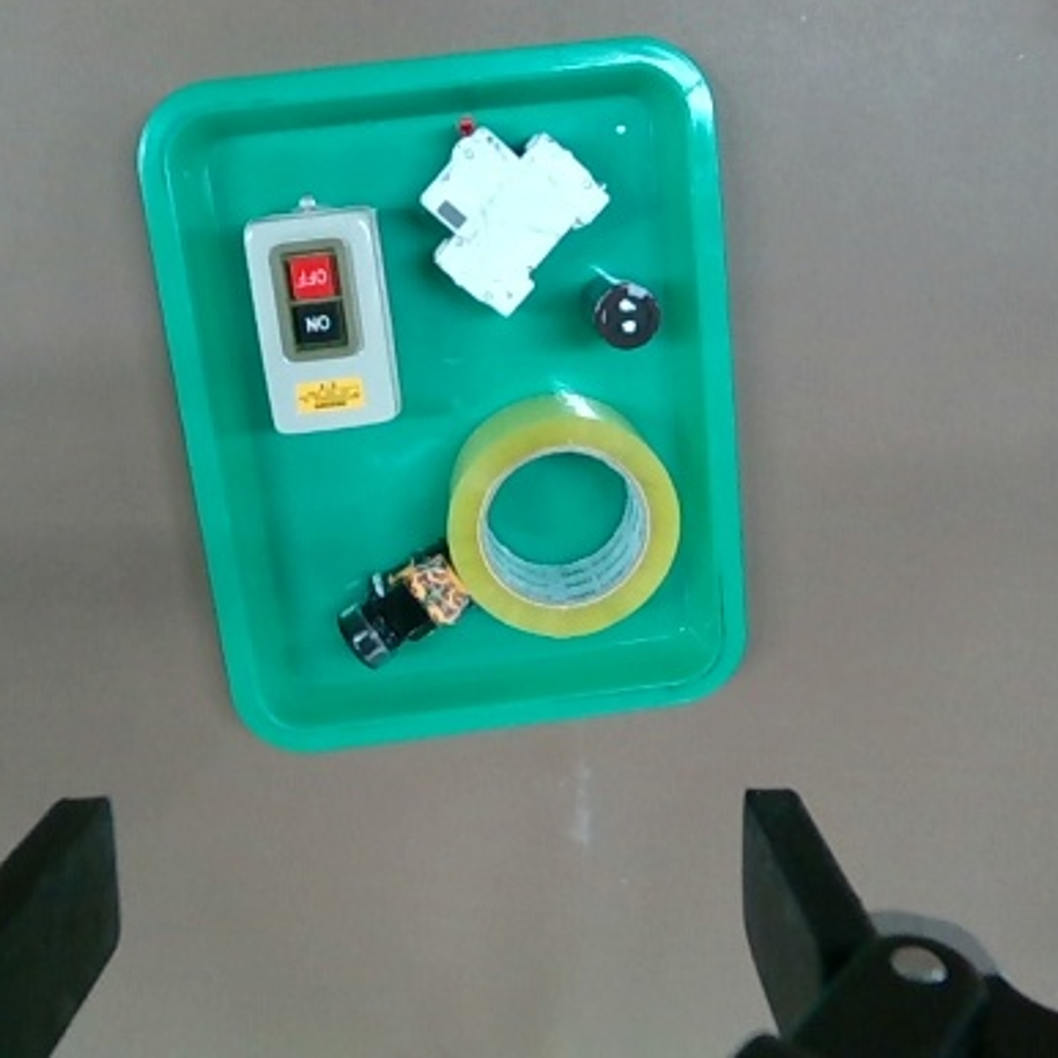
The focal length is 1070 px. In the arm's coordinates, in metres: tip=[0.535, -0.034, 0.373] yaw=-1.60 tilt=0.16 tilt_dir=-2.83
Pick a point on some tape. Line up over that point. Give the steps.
Tape: at (576, 598)
Where the gripper would land: (439, 359)
Gap right in the image ≈ 0.063 m
Gap up in the image ≈ -0.113 m
Image right, in the arm's axes = (cos(yaw), sin(yaw)) = (cos(-1.60), sin(-1.60)) = (-0.029, -1.000)
Image up, in the arm's axes = (-sin(yaw), cos(yaw)) = (1.000, -0.029)
Move = gap right · image right + gap up · image up = 0.063 · (-0.029, -1.000) + (-0.113) · (1.000, -0.029) = (-0.115, -0.060) m
Goal = tip + move = (0.535, -0.034) + (-0.115, -0.060) = (0.420, -0.094) m
Length of the move = √((-0.115)² + (-0.060)²) = 0.130 m
Lined up already (within 0.02 m)? 0.130 ≥ 0.02, so no
